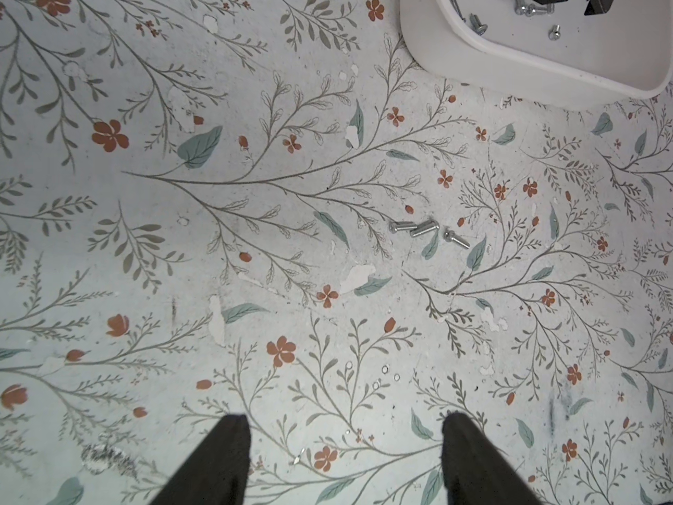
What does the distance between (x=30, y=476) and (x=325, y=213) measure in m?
0.210

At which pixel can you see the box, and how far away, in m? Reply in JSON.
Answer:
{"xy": [525, 64], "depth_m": 0.229}

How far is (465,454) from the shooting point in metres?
0.076

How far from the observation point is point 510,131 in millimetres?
300

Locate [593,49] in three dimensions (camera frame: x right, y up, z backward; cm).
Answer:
(25.1, 18.6, -32.3)

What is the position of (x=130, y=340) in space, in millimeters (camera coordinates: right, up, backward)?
(-119, -47, -212)

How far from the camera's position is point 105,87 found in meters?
0.207

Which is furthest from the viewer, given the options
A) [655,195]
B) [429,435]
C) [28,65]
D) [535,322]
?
[655,195]

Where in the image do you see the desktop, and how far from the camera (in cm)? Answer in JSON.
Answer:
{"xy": [145, 248], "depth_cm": 21.4}

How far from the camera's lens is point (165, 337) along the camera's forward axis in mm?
217

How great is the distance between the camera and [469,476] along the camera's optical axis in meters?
0.074

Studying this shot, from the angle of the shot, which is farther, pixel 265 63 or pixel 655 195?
pixel 655 195

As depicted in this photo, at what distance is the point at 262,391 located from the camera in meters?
0.234

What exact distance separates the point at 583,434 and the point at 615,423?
1.79 inches

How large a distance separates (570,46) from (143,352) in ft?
1.396

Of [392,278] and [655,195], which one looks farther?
[655,195]

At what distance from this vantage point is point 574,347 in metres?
0.321

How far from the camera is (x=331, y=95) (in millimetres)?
250

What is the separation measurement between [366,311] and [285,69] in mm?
170
